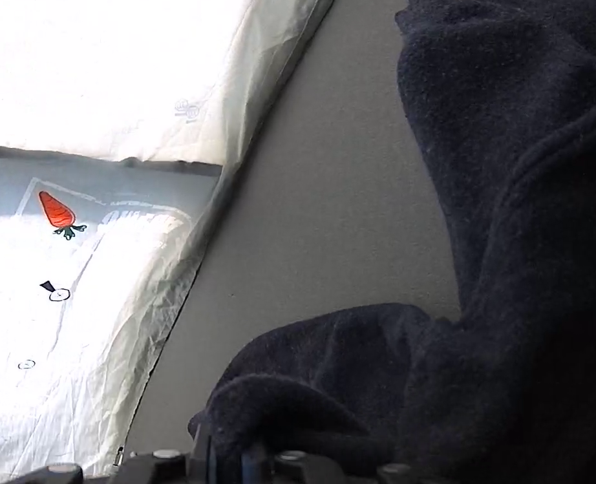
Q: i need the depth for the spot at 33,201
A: 420 millimeters
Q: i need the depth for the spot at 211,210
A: 495 millimeters
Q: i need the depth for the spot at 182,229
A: 535 millimeters
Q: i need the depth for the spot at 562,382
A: 120 millimeters
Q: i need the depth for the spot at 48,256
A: 487 millimeters
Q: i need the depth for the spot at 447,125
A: 173 millimeters
